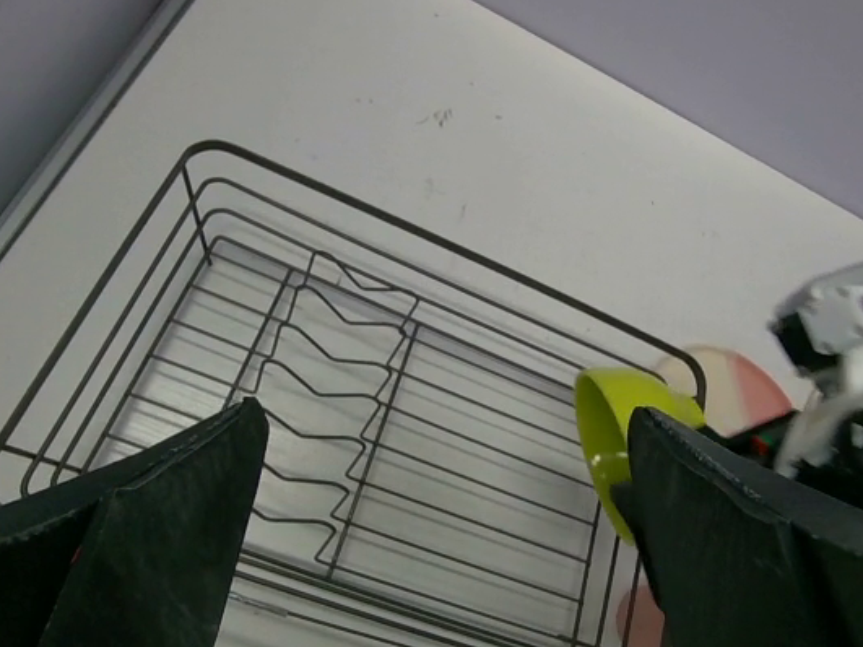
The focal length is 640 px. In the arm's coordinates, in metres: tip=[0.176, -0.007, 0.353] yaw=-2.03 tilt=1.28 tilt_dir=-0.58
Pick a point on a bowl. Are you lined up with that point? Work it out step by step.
Bowl: at (611, 436)
Going straight down, the gripper lands at: (280, 533)
Gap right in the image ≈ 0.159 m
Gap up in the image ≈ 0.046 m
Image right, in the arm's axes = (cos(yaw), sin(yaw)) = (cos(-2.03), sin(-2.03)) = (-0.443, -0.896)
Image up, in the arm's axes = (-sin(yaw), cos(yaw)) = (0.896, -0.443)
Move = gap right * image right + gap up * image up = 0.159 * (-0.443, -0.896) + 0.046 * (0.896, -0.443) = (-0.029, -0.163) m
Target = tip + move = (0.176, -0.007) + (-0.029, -0.163) = (0.147, -0.170) m
Distance to move = sqrt((-0.029)^2 + (-0.163)^2) = 0.166 m
Lined up (within 0.02 m)? 0.166 >= 0.02, so no
